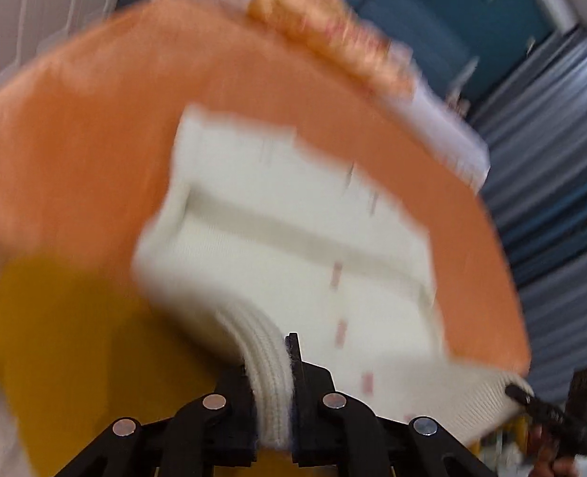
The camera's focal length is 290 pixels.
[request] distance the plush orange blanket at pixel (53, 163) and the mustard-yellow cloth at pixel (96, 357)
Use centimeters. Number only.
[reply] 23.0
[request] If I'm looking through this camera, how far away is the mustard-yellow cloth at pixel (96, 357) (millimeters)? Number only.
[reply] 193
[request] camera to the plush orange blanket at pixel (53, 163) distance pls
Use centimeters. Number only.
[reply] 24.9
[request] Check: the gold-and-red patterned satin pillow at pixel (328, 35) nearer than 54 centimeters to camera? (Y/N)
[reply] N.
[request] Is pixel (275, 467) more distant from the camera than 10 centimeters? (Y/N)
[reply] Y.
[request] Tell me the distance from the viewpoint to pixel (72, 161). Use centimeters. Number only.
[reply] 26.5
